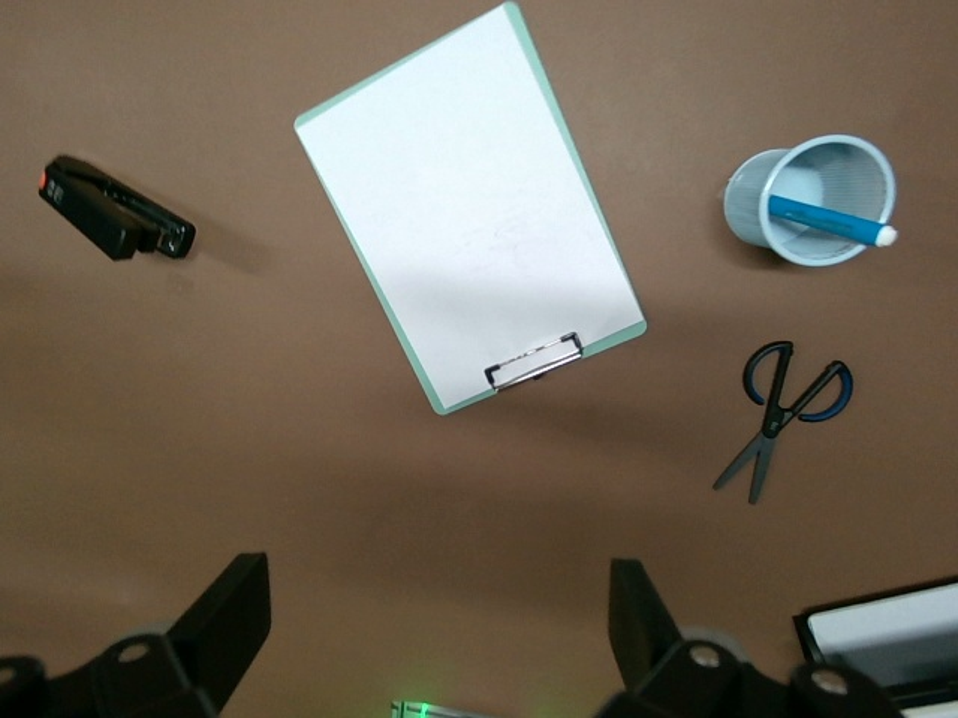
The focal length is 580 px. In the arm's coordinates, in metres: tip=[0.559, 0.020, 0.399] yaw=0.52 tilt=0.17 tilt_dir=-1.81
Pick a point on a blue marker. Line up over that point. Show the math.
Blue marker: pixel (836, 223)
Going straight down, the gripper lands at: (515, 326)
Gap right in the image ≈ 0.232 m
Gap up in the image ≈ 0.094 m
Image right, in the arm's axes = (cos(yaw), sin(yaw)) = (cos(0.52), sin(0.52)) = (0.868, 0.497)
Image up, in the arm's axes = (-sin(yaw), cos(yaw)) = (-0.497, 0.868)
Move = gap right × image right + gap up × image up = 0.232 × (0.868, 0.497) + 0.094 × (-0.497, 0.868) = (0.155, 0.197) m
New position = tip + move = (0.559, 0.020) + (0.155, 0.197) = (0.714, 0.217) m
Length of the move = √(0.155² + 0.197²) = 0.251 m
Lined up already (within 0.02 m)? 0.251 ≥ 0.02, so no
